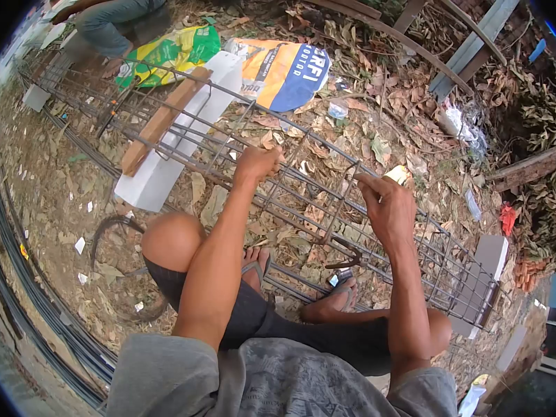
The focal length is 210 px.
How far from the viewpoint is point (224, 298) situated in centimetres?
29.7

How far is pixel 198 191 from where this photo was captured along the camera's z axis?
2.350 feet

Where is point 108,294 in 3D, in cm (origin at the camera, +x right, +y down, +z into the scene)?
(-68.2, 32.9, 60.0)

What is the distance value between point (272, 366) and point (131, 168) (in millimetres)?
548

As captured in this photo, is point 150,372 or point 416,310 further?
point 416,310

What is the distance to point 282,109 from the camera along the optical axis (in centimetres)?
73.8

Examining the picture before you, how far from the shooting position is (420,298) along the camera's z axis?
0.910 feet

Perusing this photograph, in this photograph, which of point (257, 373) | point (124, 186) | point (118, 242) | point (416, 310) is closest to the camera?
point (257, 373)

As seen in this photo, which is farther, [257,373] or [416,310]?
[416,310]

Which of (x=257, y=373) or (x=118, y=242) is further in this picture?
(x=118, y=242)

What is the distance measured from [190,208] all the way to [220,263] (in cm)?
47.2

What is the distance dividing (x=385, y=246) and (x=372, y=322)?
0.832 feet

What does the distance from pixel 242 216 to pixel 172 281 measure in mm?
168

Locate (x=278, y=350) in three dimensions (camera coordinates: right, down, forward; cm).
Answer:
(-0.1, 26.6, 33.5)

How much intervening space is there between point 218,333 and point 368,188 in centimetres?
33.0

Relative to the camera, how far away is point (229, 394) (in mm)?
159

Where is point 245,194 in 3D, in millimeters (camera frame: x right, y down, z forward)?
(-55, -24, 366)

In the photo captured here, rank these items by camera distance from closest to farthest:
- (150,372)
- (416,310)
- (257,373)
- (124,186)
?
(150,372) < (257,373) < (416,310) < (124,186)

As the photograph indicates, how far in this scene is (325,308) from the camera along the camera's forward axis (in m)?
0.616

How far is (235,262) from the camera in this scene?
0.325 m

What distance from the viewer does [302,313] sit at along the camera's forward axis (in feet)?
2.251

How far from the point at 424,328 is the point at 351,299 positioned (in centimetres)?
45.0

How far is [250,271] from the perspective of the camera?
0.661 metres
